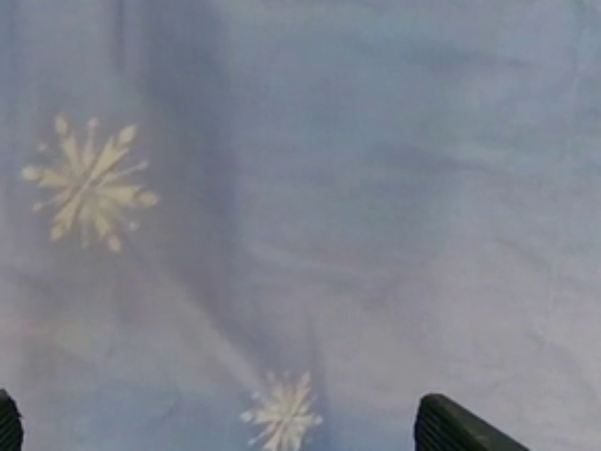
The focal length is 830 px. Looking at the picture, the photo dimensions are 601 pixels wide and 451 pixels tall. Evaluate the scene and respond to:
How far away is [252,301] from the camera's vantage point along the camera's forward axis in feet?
0.886

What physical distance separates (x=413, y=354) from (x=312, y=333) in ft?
0.117

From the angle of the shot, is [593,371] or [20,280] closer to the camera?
[20,280]

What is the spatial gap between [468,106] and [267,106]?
66 mm

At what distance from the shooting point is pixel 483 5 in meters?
0.282

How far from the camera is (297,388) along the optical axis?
273mm

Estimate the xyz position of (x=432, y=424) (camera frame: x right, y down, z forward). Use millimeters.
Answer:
(23, 35, 144)

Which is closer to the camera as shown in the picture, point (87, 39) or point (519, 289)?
point (87, 39)

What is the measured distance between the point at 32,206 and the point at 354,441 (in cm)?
13.2

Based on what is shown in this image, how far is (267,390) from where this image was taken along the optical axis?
10.64 inches

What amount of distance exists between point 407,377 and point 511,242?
2.24 inches

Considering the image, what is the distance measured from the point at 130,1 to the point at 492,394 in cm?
17.6

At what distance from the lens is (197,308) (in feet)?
0.873

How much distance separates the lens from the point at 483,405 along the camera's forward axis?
0.932 feet

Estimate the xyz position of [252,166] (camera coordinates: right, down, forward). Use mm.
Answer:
(-16, -19, 271)

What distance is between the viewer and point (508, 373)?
285mm

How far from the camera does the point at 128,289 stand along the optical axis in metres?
0.263

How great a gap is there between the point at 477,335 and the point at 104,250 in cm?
12.7

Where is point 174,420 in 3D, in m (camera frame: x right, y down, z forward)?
(-0.041, 0.064, 0.264)

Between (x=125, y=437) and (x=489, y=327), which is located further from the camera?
(x=489, y=327)

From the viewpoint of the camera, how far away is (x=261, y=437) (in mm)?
270
